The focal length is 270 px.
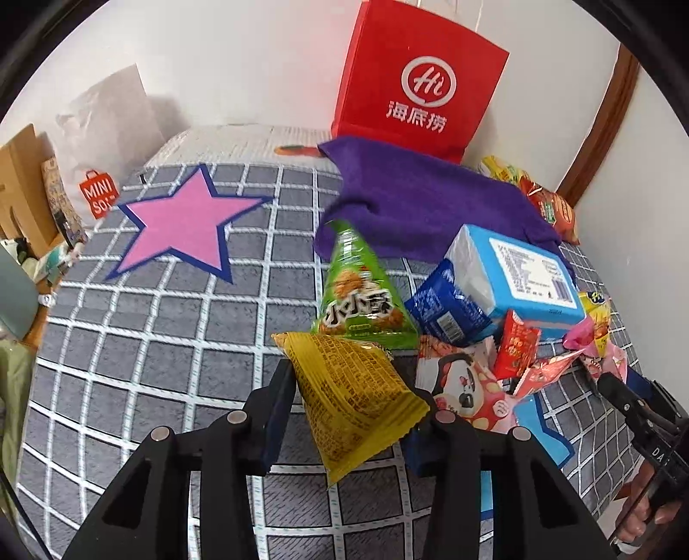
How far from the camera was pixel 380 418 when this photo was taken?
0.263 ft

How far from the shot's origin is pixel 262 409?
78 mm

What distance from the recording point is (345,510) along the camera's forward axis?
114 mm

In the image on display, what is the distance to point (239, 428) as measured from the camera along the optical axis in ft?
0.222

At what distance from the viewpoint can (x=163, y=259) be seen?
0.628ft

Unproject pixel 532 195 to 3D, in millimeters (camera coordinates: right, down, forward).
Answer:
(364, -196, 374)

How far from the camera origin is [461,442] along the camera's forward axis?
0.061 metres

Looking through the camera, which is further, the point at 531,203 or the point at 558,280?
the point at 531,203

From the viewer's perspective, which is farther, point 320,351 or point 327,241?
point 327,241

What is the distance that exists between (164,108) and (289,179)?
0.357 m

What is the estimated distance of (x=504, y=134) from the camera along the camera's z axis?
1.408 feet

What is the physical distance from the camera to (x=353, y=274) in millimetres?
151

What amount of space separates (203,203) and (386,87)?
0.292 m

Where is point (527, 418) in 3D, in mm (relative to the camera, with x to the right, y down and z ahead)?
(164, 104, 170)

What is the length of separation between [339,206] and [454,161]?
1.023ft

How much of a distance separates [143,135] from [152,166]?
0.122 metres
